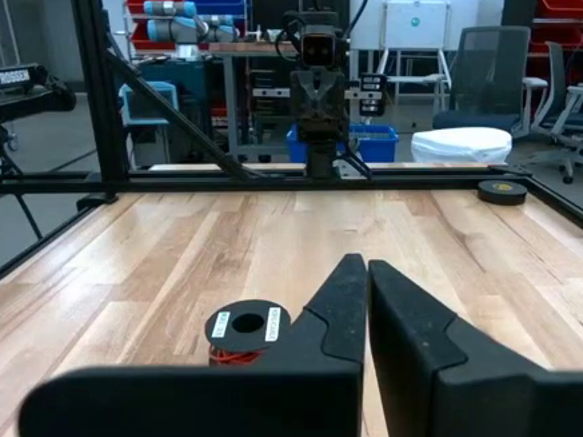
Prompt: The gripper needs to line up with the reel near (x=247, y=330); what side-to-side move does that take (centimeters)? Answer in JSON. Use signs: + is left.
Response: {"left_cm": 7.5}

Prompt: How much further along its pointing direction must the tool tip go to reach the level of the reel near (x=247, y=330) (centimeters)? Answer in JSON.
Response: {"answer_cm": 19.4}

